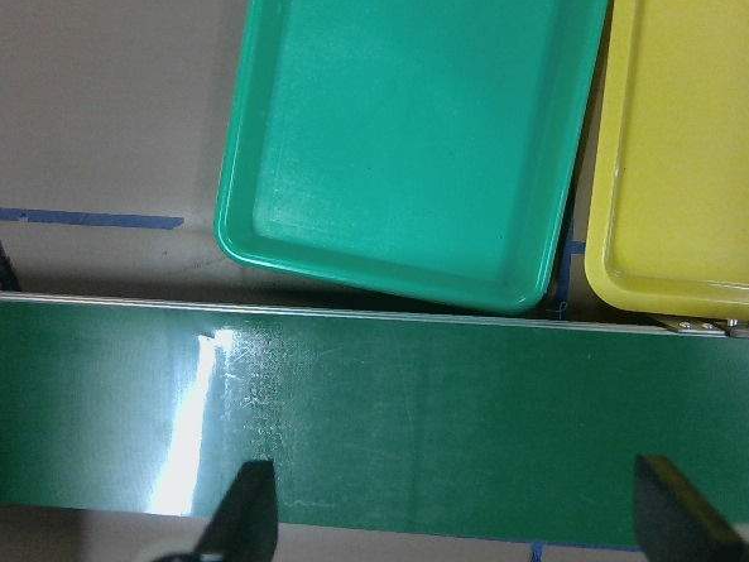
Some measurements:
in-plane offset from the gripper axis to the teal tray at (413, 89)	left: 8 millimeters, up: 154 millimeters
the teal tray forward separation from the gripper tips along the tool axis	304 millimeters
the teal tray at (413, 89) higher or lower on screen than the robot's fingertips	higher
